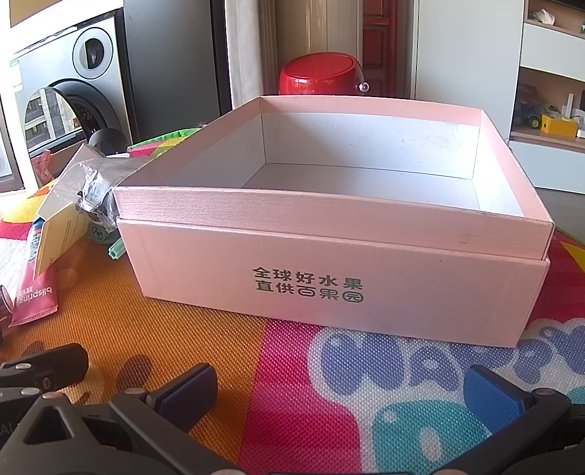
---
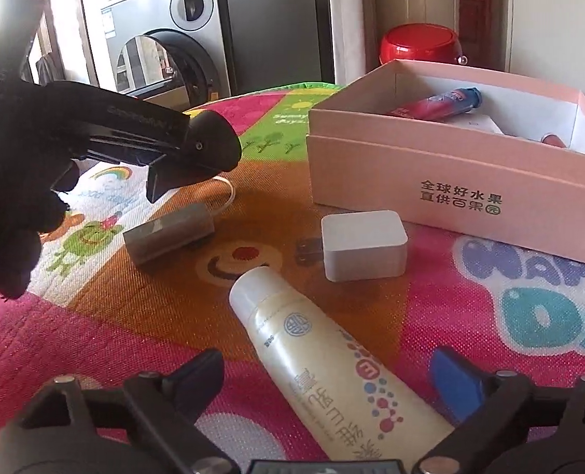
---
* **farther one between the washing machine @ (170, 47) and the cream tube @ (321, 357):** washing machine
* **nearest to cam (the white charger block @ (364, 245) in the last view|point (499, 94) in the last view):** white charger block @ (364, 245) in the last view
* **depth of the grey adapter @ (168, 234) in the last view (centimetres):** 23.4
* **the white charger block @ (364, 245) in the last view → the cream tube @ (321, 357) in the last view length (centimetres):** 7.4
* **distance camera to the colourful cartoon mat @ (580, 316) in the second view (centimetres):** 15.5
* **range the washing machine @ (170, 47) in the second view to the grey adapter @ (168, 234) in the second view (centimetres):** 118.7
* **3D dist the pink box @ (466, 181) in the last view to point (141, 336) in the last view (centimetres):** 19.3
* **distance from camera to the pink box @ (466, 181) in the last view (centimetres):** 20.0
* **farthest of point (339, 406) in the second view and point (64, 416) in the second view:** point (339, 406) in the second view
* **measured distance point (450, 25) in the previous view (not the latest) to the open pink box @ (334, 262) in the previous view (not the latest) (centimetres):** 146.9
